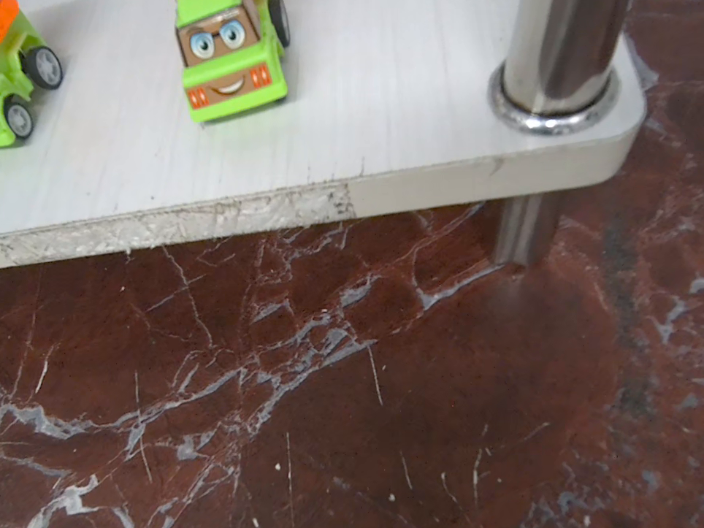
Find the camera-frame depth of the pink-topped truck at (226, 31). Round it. 0.14 m.
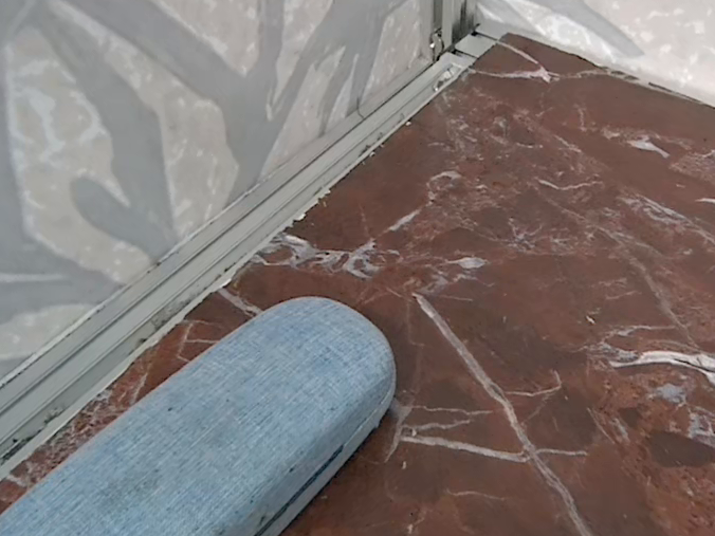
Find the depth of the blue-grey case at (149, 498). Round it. 0.23 m.
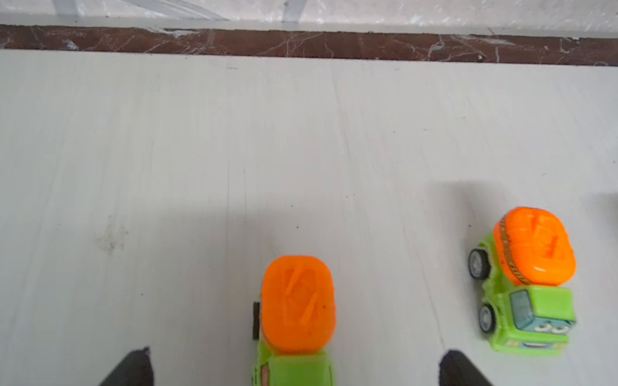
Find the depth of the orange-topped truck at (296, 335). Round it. 0.13 m.
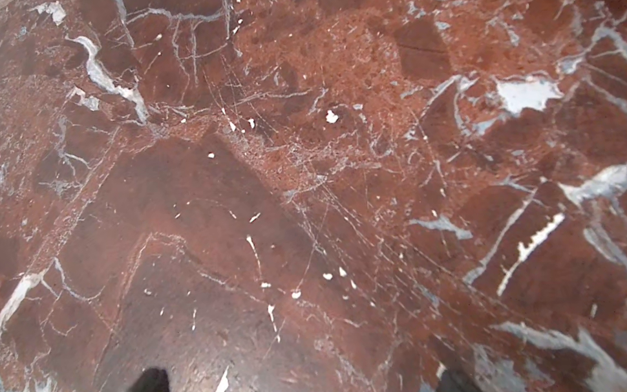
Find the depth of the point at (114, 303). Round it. 0.21 m.
